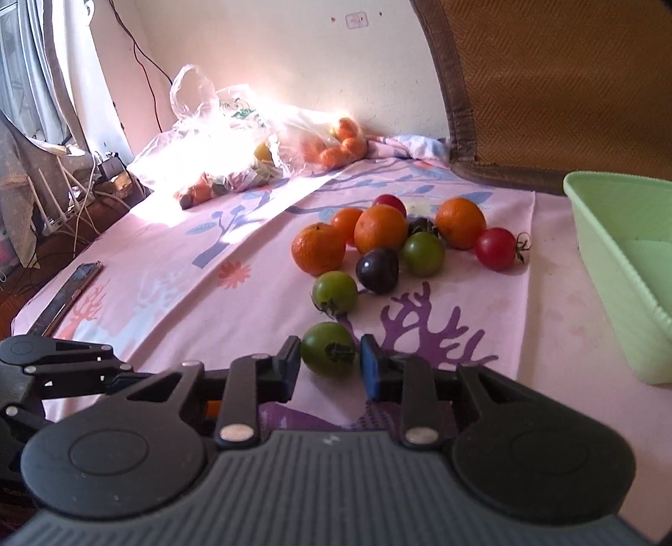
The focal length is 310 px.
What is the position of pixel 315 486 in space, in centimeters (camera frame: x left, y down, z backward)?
(0.2, 3.6, -4.3)

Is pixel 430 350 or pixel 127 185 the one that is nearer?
pixel 430 350

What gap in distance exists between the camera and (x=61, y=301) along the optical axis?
30.0 centimetres

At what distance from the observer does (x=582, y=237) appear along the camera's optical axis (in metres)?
0.158

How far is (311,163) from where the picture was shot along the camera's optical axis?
0.423 m

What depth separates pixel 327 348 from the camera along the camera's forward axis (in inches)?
5.31

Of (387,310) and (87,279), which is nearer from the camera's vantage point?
(387,310)

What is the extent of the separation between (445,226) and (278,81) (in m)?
0.439

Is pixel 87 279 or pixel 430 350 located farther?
pixel 87 279

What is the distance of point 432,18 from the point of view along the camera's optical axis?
0.919 feet

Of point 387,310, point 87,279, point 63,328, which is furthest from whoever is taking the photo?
point 87,279

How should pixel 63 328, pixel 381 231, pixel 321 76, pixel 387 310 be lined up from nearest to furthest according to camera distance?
1. pixel 387 310
2. pixel 381 231
3. pixel 63 328
4. pixel 321 76

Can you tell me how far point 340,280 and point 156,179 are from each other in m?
0.406

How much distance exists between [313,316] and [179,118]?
41.0cm

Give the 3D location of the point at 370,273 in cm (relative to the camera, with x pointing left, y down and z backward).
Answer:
(-2.6, 0.3, -19.2)

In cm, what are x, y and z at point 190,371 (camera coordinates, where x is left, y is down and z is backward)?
(4.0, 3.0, -8.2)

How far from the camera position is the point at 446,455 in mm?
49

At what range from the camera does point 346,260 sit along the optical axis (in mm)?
236

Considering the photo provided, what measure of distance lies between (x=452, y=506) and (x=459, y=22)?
42.8 centimetres

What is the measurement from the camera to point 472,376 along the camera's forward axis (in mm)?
78

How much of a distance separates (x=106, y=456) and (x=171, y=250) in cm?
33.1

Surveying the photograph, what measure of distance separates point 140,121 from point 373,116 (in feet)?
1.910

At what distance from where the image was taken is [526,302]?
15.4 cm
